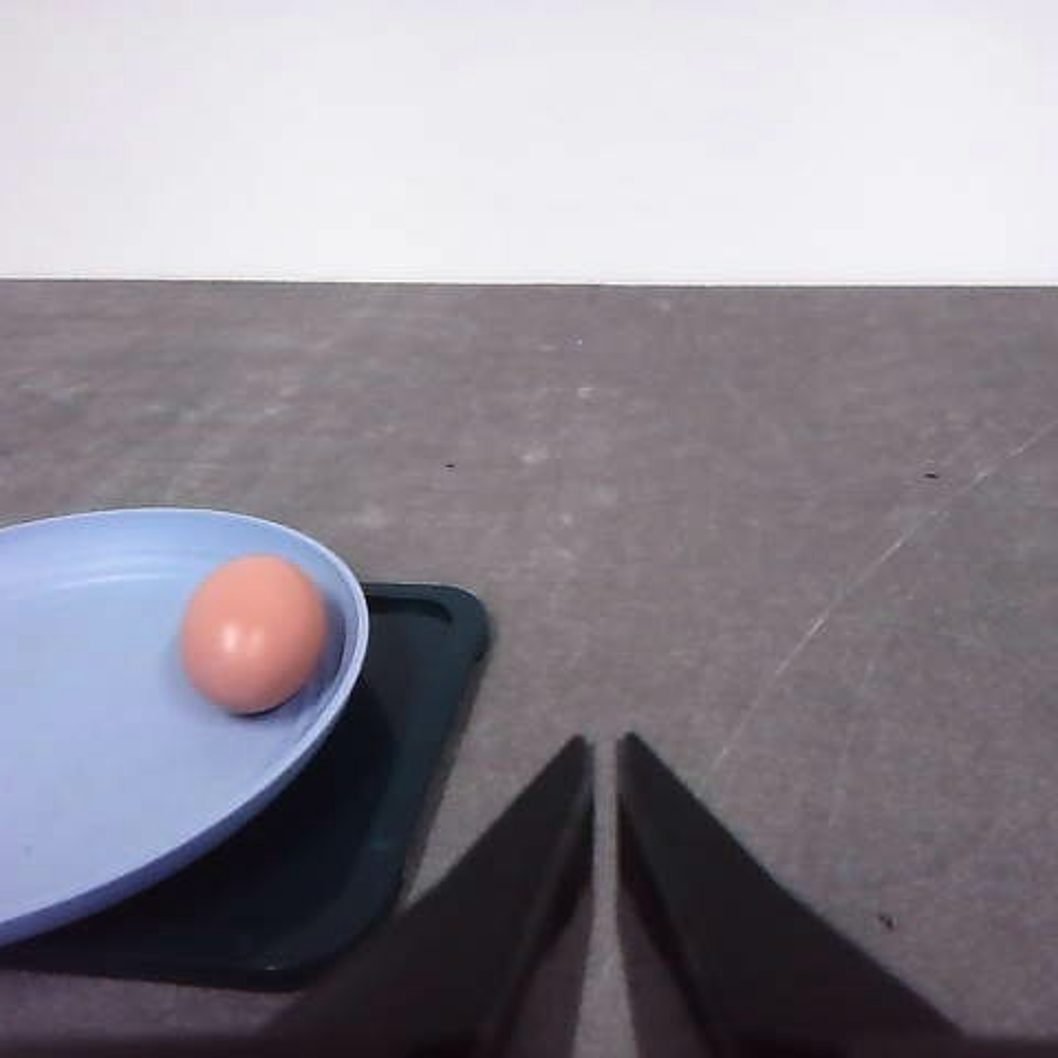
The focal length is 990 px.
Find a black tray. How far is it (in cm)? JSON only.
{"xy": [261, 913], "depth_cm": 25.5}
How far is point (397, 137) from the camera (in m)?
0.669
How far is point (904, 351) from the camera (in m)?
0.590
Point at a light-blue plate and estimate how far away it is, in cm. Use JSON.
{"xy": [60, 770], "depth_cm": 29.4}
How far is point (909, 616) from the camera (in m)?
0.365
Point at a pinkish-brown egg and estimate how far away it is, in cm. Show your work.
Location: (256, 616)
Edges: (218, 701), (287, 563)
Size in the image = sqrt((287 - 218)**2 + (701 - 563)**2) = 154 px
Physical size ~ 4.7 cm
Distance = focal length * physical size / size in the image = 990 * 4.7 / 154 = 30.2 cm
